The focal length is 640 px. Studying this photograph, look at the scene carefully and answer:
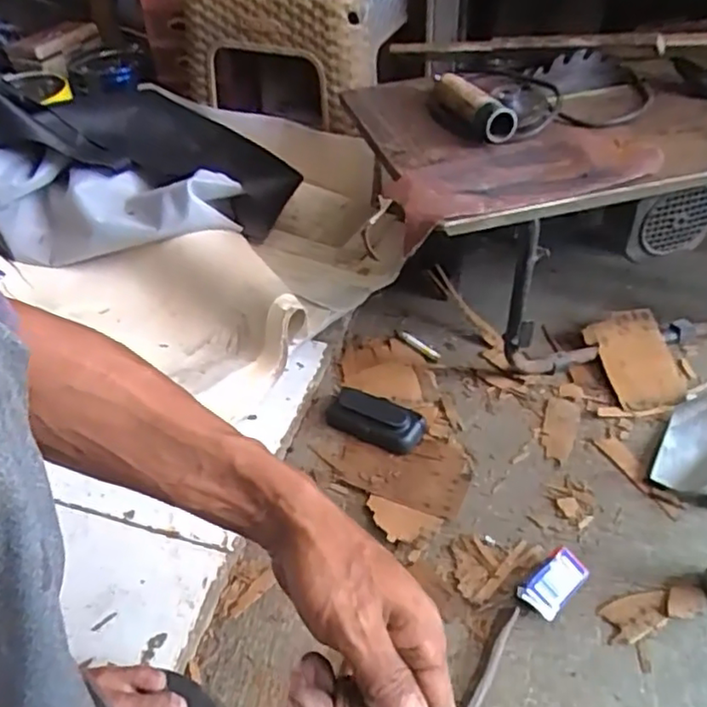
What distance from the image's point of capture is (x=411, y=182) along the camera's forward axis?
2.055ft

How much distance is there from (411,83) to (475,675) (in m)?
0.647

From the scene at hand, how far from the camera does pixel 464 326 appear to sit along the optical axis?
803mm

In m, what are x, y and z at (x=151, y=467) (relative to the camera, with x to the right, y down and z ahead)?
(-0.115, 0.065, 0.356)

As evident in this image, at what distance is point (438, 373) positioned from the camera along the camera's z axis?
76.3 centimetres

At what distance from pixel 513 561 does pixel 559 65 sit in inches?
21.63

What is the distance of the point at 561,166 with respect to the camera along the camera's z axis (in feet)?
2.027

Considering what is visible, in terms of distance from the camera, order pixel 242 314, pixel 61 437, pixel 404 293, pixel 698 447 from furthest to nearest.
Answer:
pixel 404 293 > pixel 242 314 > pixel 698 447 > pixel 61 437

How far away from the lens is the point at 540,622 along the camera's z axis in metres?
0.536

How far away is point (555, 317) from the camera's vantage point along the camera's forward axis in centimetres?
82.4

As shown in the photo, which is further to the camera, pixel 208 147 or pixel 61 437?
pixel 208 147

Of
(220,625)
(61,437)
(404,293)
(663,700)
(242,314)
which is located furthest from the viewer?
(404,293)

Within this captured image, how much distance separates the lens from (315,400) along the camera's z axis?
28.91 inches

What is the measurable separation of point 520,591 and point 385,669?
0.275 metres

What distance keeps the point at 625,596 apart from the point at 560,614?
2.38 inches

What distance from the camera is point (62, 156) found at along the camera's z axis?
0.843 metres

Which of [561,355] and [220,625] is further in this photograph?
[561,355]

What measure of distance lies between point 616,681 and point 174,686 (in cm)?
34.5

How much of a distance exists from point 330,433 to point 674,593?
353 mm

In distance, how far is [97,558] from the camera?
0.577 metres

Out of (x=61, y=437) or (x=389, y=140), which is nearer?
(x=61, y=437)

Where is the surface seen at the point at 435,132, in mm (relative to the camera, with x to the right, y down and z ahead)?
(86, -234, 687)

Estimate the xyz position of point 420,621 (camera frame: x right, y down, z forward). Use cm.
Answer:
(3.3, 13.1, 31.1)
